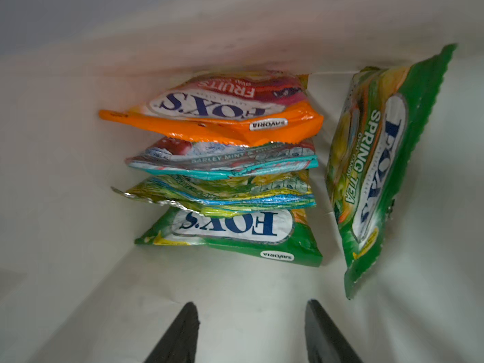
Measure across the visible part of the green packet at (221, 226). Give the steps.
True size ≈ 13.5 cm
Endpoints: (159, 219), (314, 238)
Size in pixels = √((314 − 159)² + (238 − 219)²) = 156 px
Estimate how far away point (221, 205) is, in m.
0.177
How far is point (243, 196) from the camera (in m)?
0.175
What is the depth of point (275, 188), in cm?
17.6
